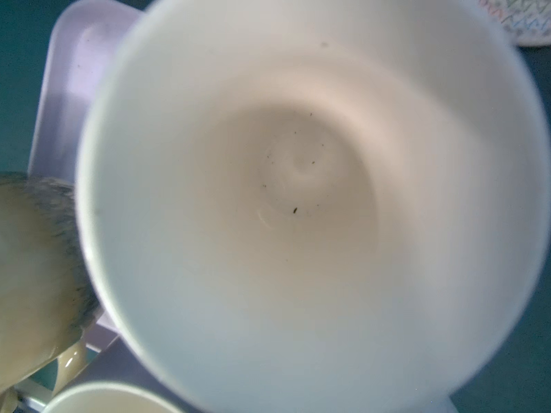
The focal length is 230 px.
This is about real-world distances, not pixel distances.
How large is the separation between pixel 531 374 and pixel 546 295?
0.055 metres

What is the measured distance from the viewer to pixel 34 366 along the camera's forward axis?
120 mm

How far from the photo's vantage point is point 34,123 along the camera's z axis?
172 millimetres

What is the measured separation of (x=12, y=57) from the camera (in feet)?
0.541

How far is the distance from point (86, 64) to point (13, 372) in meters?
0.165

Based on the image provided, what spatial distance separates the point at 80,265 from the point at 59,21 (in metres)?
0.141

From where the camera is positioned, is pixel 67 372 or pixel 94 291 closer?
pixel 94 291

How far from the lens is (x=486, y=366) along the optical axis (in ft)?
0.539

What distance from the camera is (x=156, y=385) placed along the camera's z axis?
85 mm

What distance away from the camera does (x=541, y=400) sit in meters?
0.165

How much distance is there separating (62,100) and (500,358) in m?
0.345

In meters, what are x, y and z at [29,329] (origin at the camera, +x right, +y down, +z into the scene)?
(-0.105, 0.049, 0.107)

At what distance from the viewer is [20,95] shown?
170mm

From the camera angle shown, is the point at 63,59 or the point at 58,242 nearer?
the point at 58,242

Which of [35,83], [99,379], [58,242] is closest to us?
[99,379]

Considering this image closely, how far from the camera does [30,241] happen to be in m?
0.107

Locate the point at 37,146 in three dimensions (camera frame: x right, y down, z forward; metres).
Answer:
(-0.164, -0.039, 0.164)

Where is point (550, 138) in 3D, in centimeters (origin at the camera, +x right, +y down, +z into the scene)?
(16.9, -3.9, 13.3)

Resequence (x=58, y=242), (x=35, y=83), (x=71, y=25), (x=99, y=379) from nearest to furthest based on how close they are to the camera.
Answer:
(x=99, y=379)
(x=58, y=242)
(x=71, y=25)
(x=35, y=83)

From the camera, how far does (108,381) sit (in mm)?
89

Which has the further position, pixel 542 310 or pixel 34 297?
pixel 542 310

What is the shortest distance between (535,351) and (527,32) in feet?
0.629

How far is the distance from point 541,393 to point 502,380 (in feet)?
0.088
